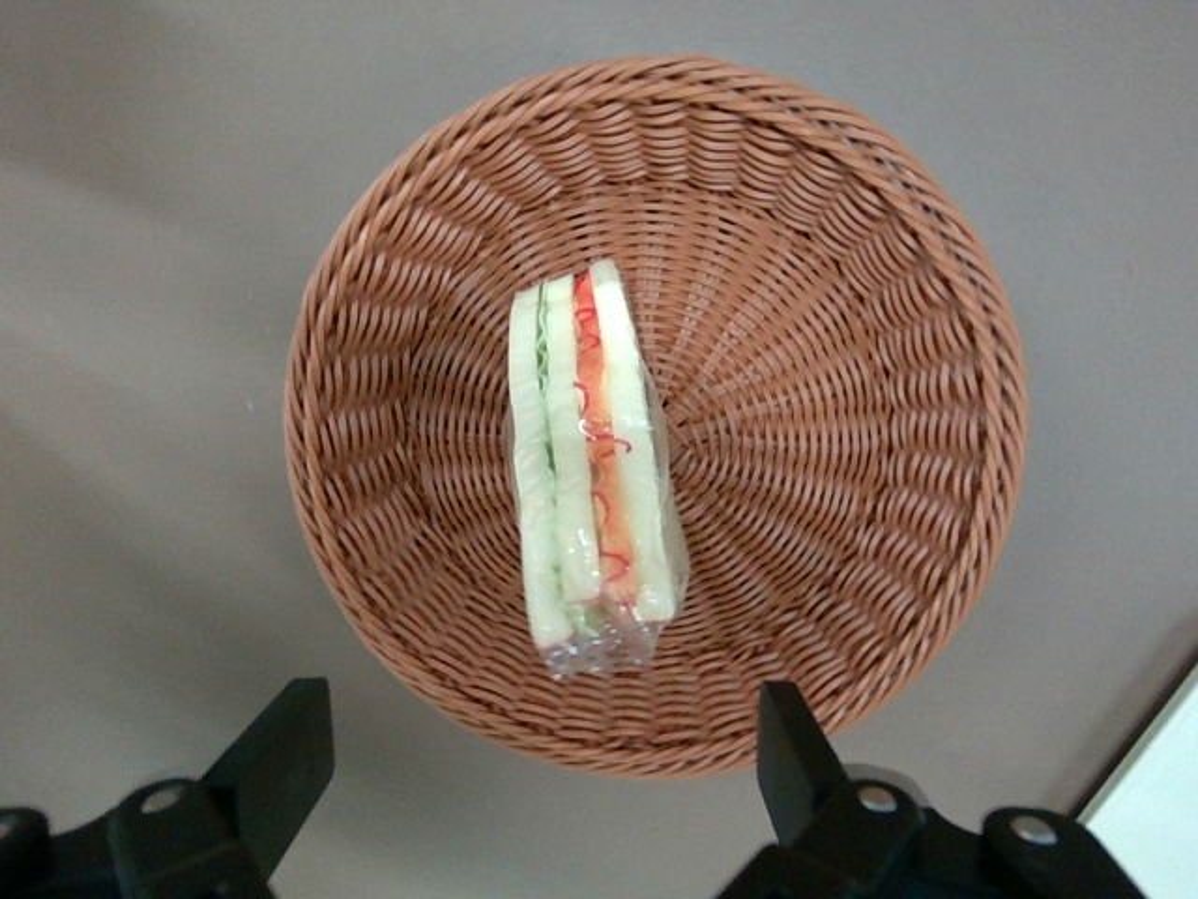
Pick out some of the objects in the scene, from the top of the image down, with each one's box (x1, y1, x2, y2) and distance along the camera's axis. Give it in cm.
brown wicker basket: [286, 56, 1026, 775], 31.1 cm
wrapped sandwich: [509, 260, 689, 676], 23.1 cm

